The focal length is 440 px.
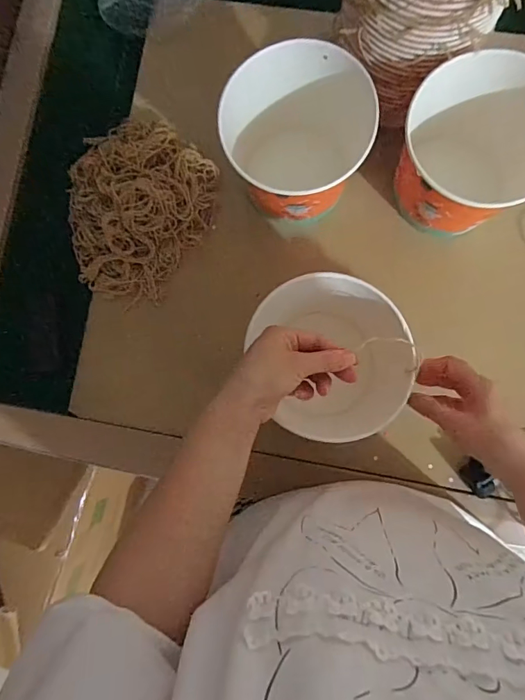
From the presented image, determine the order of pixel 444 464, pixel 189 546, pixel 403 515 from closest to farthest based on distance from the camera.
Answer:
pixel 189 546 → pixel 403 515 → pixel 444 464

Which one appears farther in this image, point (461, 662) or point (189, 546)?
point (189, 546)

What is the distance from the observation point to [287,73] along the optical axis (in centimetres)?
46.1

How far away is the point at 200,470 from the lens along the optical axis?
33.8 centimetres

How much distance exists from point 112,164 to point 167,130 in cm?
7.9

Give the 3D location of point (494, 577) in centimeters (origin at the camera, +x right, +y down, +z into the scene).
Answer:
(15.7, 15.3, 29.5)

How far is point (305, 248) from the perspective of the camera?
0.571 meters

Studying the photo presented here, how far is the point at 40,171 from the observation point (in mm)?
591

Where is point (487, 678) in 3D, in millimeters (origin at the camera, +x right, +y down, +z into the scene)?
(108, 158, 210)

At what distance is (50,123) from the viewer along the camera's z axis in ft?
1.962

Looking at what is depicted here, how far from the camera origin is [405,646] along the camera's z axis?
22.4 centimetres

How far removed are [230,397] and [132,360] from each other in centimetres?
30.7

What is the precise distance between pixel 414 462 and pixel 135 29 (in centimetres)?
69.0

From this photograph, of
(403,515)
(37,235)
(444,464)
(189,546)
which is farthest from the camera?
(37,235)

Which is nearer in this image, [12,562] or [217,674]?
[217,674]

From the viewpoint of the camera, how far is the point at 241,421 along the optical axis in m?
0.349

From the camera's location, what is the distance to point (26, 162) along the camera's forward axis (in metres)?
0.590

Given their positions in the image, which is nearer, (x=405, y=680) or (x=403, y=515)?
(x=405, y=680)

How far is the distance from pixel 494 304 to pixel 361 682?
0.497 m

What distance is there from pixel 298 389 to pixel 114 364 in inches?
12.28

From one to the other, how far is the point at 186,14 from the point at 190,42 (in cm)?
4.2

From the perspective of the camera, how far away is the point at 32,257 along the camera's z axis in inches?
23.62

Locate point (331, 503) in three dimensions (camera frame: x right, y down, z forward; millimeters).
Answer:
(64, 142, 403)
